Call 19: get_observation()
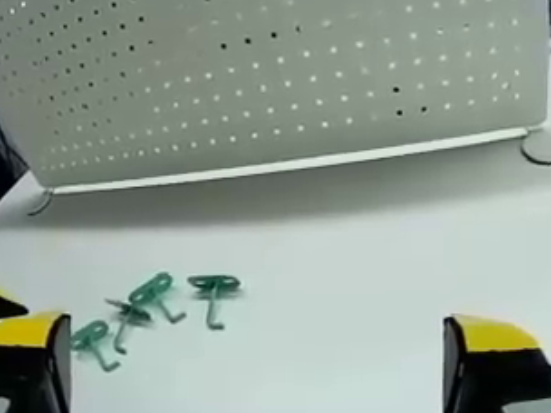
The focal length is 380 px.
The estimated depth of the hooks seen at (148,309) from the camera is 0.323 m.
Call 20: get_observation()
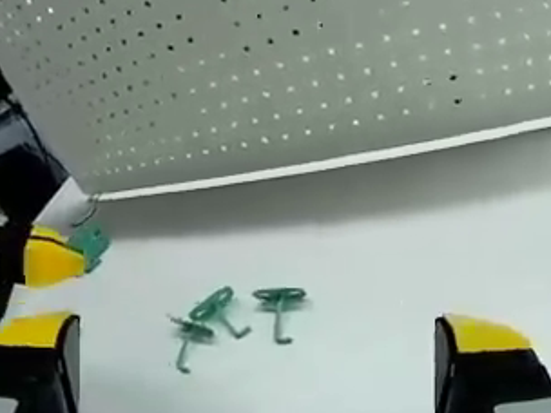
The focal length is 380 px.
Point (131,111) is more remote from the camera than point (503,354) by 0.344 m.
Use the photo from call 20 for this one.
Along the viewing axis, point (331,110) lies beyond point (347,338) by 0.099 m.
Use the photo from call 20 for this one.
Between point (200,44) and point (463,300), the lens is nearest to point (463,300).
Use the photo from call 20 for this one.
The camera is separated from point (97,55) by 0.373 m.
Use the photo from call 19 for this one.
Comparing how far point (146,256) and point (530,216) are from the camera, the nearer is point (530,216).
